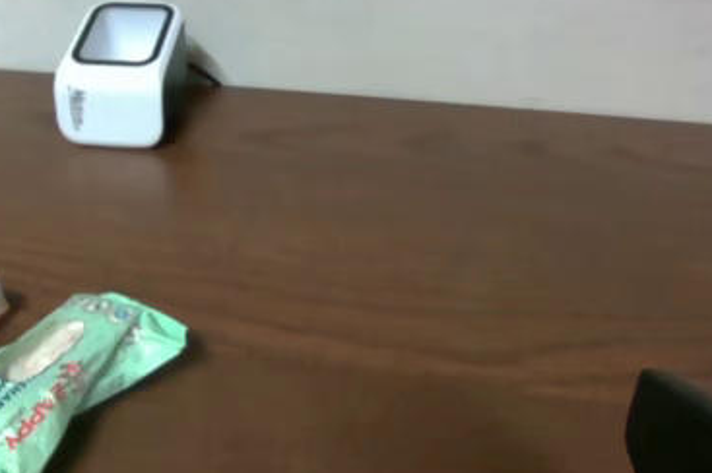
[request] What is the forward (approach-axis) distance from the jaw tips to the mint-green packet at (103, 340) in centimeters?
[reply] 16.9 cm forward.
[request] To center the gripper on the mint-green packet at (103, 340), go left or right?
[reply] Should be left.
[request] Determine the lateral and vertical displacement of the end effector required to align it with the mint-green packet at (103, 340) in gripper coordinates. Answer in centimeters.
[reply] You'd move 9.0 cm left and 10.5 cm down.
